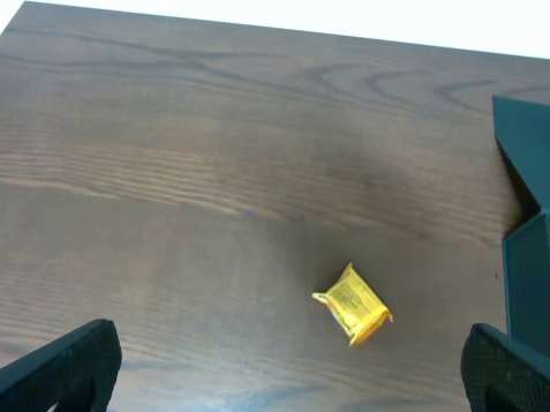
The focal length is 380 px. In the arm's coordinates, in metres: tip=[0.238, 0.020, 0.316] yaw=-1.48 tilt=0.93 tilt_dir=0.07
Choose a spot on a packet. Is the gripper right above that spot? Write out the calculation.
Packet: pixel (351, 300)
Where the gripper would land: (276, 386)
Offset right in the image ≈ 0.077 m
Offset up in the image ≈ 0.082 m
Image right, in the arm's axes = (cos(yaw), sin(yaw)) = (cos(-1.48), sin(-1.48)) = (0.091, -0.996)
Image up, in the arm's axes = (-sin(yaw), cos(yaw)) = (0.996, 0.091)
Move = offset right × image right + offset up × image up = 0.077 × (0.091, -0.996) + 0.082 × (0.996, 0.091) = (0.089, -0.069) m
Target = tip + move = (0.238, 0.020) + (0.089, -0.069) = (0.327, -0.049) m
Distance to move = √(0.089² + (-0.069)²) = 0.113 m
Lined up (within 0.02 m)? 0.113 ≥ 0.02, so no
